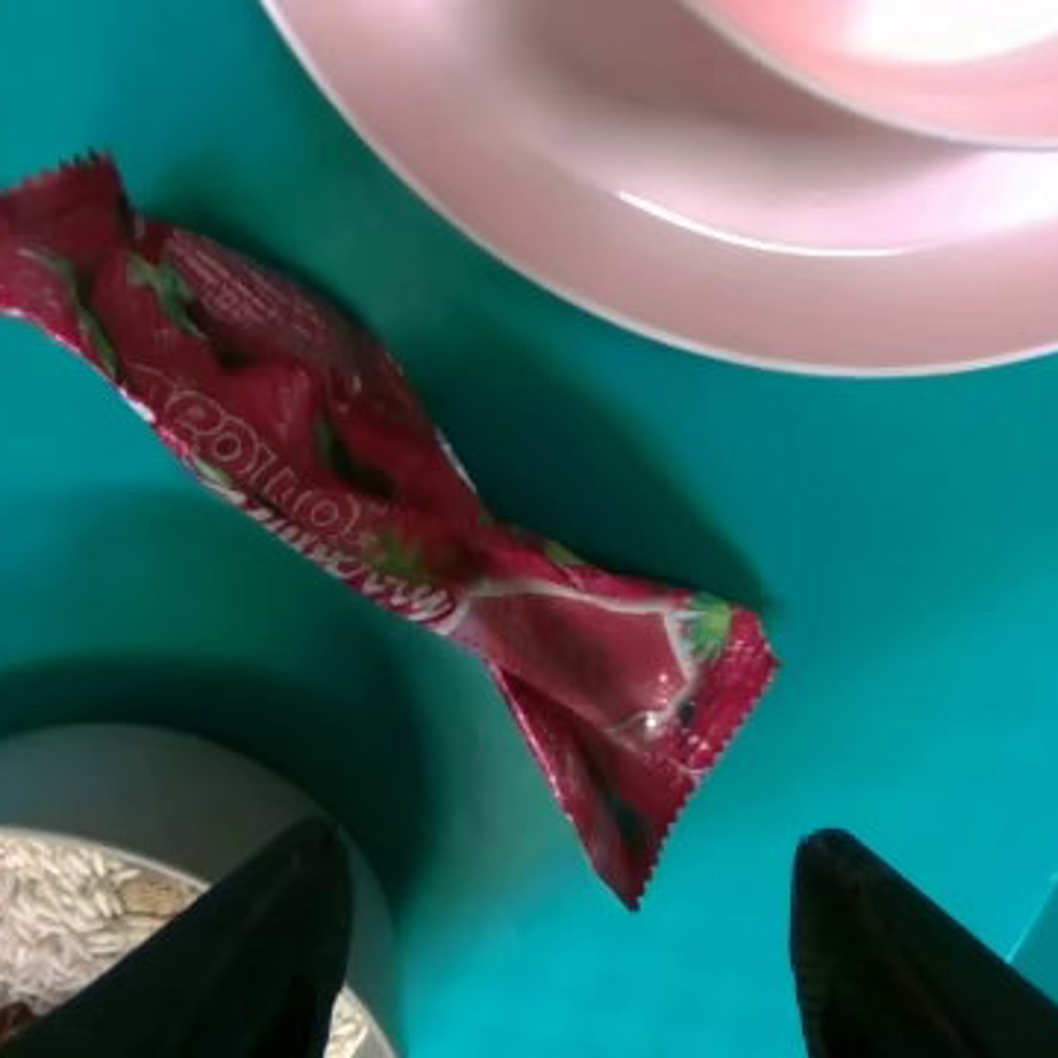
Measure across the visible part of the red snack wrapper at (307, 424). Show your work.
True size: about 13.0 cm
Edges: (30, 182), (705, 772)
Size in pixels = sqrt((705 - 30)^2 + (772 - 182)^2) = 897 px
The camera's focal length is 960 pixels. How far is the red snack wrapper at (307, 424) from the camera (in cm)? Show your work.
Depth = focal length * true size / size in pixels = 960 * 13.0 / 897 = 13.9 cm
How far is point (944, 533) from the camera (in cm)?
16.8
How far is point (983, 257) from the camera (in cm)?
13.6
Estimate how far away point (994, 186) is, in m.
0.135
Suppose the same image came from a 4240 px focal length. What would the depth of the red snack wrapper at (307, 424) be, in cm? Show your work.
Depth = focal length * true size / size in pixels = 4240 * 13.0 / 897 = 61.4 cm
